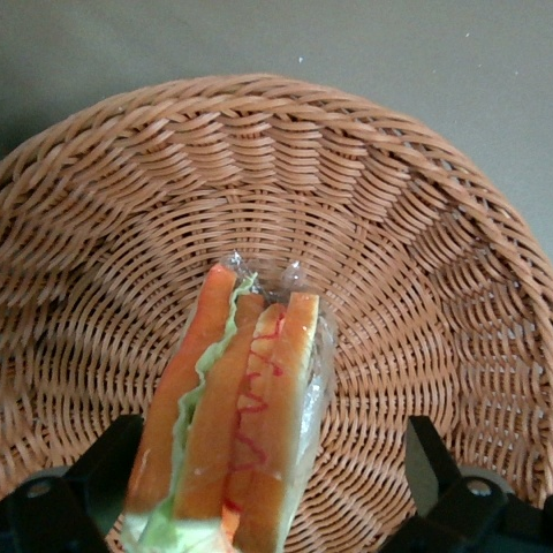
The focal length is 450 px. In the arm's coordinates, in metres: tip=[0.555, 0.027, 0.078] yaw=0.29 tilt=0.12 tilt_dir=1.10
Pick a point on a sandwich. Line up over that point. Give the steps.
Sandwich: pixel (240, 403)
Going straight down, the gripper lands at: (278, 425)
Offset right in the image: about -0.012 m
Offset up in the image: about 0.017 m
Image right, in the arm's axes = (cos(yaw), sin(yaw)) = (cos(0.29), sin(0.29)) = (0.958, 0.286)
Image up, in the arm's axes = (-sin(yaw), cos(yaw)) = (-0.286, 0.958)
Move = offset right * image right + offset up * image up = -0.012 * (0.958, 0.286) + 0.017 * (-0.286, 0.958) = (-0.016, 0.013) m
Goal = tip + move = (0.555, 0.027) + (-0.016, 0.013) = (0.539, 0.040) m
Distance to move = sqrt((-0.016)^2 + 0.013^2) = 0.021 m
Lined up to begin with (within 0.02 m)? 0.021 >= 0.02, so no
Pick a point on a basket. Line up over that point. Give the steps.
Basket: pixel (459, 289)
Going straight down, the gripper lands at: (278, 425)
Offset right in the image: about 0.089 m
Offset up in the image: about 0.043 m
Image right, in the arm's axes = (cos(yaw), sin(yaw)) = (cos(0.29), sin(0.29)) = (0.958, 0.286)
Image up, in the arm's axes = (-sin(yaw), cos(yaw)) = (-0.286, 0.958)
Move = offset right * image right + offset up * image up = 0.089 * (0.958, 0.286) + 0.043 * (-0.286, 0.958) = (0.073, 0.067) m
Goal = tip + move = (0.555, 0.027) + (0.073, 0.067) = (0.628, 0.094) m
Distance to move = sqrt(0.073^2 + 0.067^2) = 0.099 m
Lined up to begin with (within 0.02 m)? 0.099 >= 0.02, so no
